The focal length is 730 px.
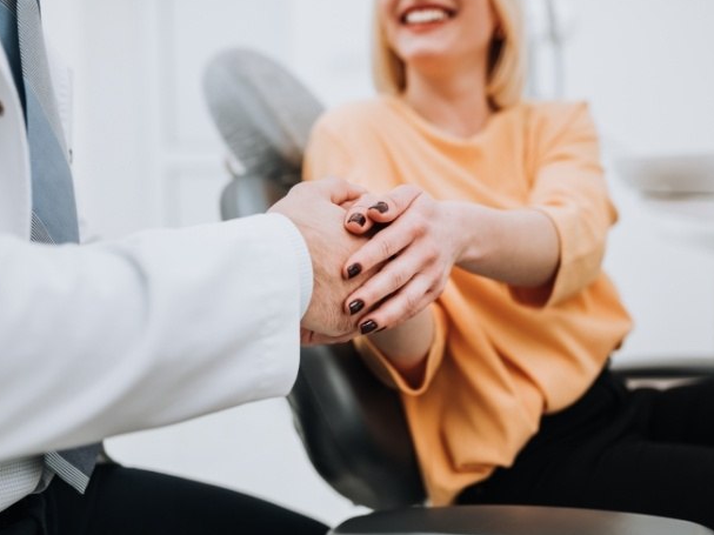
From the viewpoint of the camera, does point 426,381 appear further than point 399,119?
No

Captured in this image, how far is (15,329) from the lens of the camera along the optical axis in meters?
0.41

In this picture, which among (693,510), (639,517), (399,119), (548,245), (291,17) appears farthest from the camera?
(291,17)

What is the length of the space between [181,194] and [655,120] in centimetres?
251

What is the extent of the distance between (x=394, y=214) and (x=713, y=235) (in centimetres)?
87

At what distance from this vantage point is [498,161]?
103 cm

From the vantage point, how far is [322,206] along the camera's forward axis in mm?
628

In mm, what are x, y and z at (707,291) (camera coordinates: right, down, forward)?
(1099, 74, 2287)

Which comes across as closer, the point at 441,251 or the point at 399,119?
the point at 441,251

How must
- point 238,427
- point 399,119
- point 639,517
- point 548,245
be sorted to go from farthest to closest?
1. point 238,427
2. point 399,119
3. point 548,245
4. point 639,517

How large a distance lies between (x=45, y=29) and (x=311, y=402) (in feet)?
1.48

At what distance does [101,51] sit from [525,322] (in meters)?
3.41

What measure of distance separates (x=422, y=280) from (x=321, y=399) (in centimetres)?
21

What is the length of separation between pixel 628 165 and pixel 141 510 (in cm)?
100

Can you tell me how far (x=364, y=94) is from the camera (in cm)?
299

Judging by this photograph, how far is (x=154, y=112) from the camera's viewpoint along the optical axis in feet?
12.7

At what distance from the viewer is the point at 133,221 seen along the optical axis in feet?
12.6

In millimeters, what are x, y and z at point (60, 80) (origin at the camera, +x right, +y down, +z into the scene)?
(-304, -192, 761)

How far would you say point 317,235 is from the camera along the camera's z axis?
58cm

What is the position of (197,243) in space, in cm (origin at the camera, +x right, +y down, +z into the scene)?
(-11, -2, 49)

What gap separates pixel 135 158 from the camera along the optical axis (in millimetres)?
3877

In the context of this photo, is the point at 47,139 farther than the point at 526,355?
No

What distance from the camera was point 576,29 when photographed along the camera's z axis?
2330 millimetres
